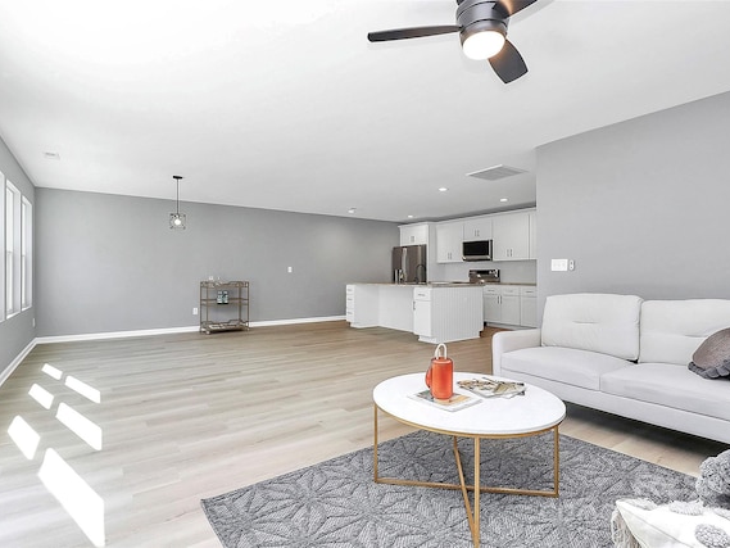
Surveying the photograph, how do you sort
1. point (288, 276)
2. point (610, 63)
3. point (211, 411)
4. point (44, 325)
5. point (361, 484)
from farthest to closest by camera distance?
1. point (288, 276)
2. point (44, 325)
3. point (211, 411)
4. point (610, 63)
5. point (361, 484)

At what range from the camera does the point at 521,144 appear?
3974 mm

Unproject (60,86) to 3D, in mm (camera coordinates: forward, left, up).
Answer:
(2677, 2116, 1302)

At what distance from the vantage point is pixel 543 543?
5.19 feet

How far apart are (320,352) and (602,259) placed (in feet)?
11.4

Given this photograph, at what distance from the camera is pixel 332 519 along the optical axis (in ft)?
5.67

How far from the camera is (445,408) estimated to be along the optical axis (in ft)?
5.95

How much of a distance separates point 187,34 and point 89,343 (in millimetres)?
5389

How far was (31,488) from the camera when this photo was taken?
196 centimetres

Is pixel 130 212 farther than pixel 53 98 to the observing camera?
Yes

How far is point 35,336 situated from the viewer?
570cm

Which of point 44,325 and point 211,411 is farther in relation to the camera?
point 44,325

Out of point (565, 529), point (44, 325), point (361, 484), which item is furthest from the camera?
point (44, 325)

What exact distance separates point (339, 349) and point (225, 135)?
313cm

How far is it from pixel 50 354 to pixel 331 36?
533cm

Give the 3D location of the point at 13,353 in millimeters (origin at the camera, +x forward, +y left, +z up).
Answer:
(4307, 3949, -894)

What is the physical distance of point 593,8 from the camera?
1969 millimetres

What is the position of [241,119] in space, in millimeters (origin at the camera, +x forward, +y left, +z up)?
(3304, 1049, 1307)

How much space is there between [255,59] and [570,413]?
3.40 m

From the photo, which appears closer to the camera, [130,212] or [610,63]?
[610,63]

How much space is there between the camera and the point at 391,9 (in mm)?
1967

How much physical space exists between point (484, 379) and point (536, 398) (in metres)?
0.37

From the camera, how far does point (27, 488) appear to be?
6.43ft
